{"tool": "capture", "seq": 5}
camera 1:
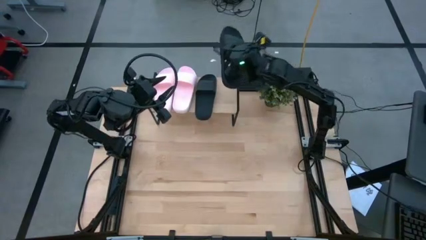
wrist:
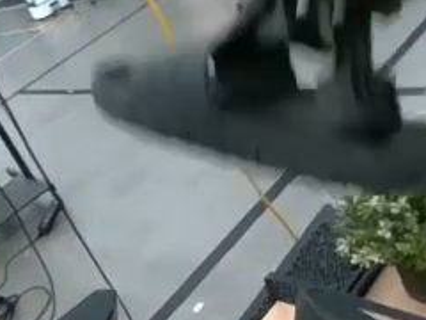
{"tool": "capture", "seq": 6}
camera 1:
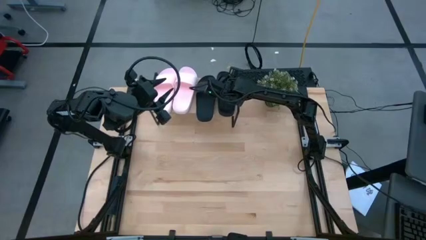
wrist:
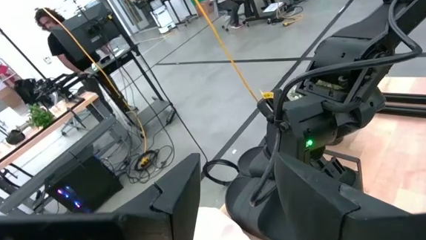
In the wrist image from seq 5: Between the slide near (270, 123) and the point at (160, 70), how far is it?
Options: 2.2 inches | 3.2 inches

3.2 inches

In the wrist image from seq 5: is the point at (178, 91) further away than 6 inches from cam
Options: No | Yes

Yes

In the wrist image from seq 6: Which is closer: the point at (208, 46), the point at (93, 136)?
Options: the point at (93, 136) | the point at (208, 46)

the point at (93, 136)

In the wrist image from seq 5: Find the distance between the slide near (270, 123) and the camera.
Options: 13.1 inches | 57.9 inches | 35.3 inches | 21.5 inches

13.1 inches

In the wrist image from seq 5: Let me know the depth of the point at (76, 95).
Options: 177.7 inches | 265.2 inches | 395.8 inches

177.7 inches

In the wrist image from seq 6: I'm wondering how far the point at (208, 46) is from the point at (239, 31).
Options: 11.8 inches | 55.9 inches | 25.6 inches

25.6 inches

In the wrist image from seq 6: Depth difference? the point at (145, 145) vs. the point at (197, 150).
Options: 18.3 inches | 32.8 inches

18.3 inches

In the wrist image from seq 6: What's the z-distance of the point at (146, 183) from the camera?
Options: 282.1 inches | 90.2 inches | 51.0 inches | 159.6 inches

90.2 inches

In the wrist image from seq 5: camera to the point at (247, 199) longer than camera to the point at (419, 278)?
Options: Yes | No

Yes

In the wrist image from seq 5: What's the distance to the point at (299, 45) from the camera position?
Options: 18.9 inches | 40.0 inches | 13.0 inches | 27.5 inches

13.0 inches

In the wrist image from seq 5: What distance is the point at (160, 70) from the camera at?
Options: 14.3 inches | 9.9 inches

14.3 inches

